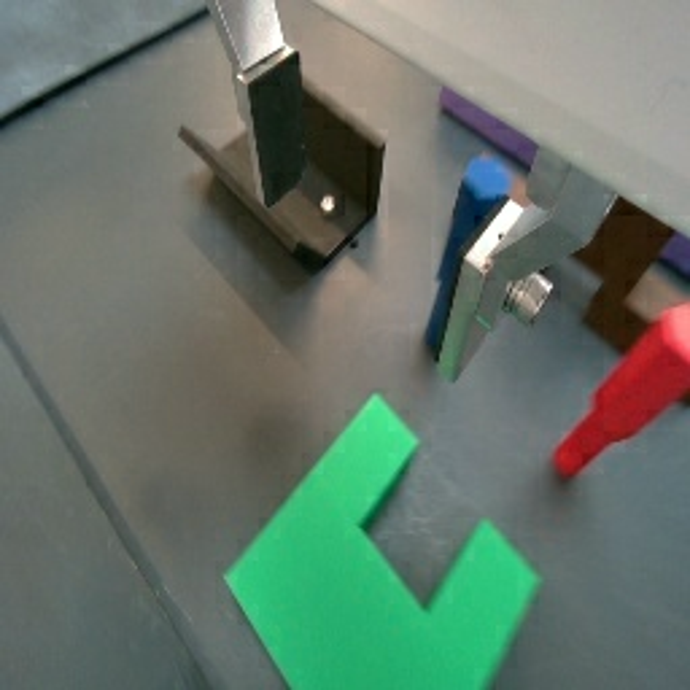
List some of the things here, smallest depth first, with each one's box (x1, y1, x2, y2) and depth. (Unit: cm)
red peg: [553, 302, 690, 477], 16.9 cm
green U-shaped block: [226, 396, 539, 690], 18.0 cm
brown block: [574, 199, 674, 353], 24.0 cm
purple block: [660, 234, 690, 278], 29.9 cm
black metal bracket: [181, 84, 385, 272], 32.2 cm
purple block: [439, 89, 539, 167], 35.1 cm

